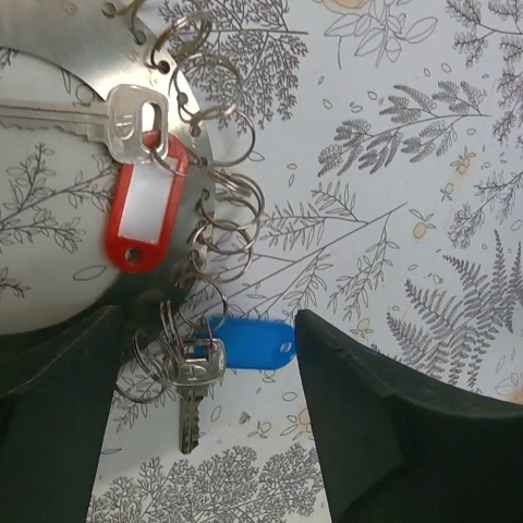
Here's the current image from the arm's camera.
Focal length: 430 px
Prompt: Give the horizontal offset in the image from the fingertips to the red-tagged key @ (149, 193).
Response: Left: 1.9 cm

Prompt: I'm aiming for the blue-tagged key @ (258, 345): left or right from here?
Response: Right

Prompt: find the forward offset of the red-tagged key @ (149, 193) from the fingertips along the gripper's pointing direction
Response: Around 2.9 cm

